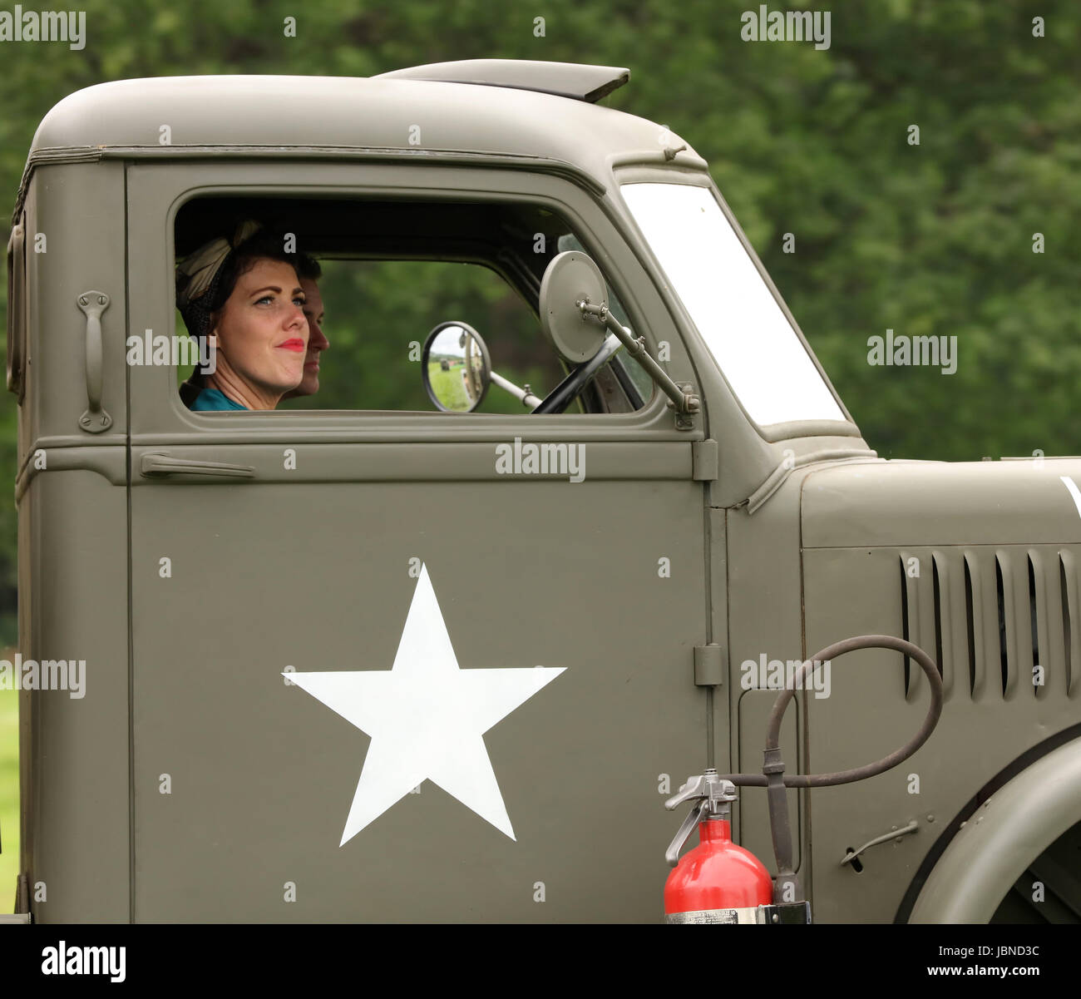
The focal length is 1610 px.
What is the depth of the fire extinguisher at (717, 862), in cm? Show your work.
Endpoints: (712, 769), (712, 924)
Physical size ≈ 31.3 cm
Size in pixels = 924 − 769 = 155 px
Distance = focal length × physical size ÷ size in pixels = 1610 × 31.3 ÷ 155 = 325.1 cm
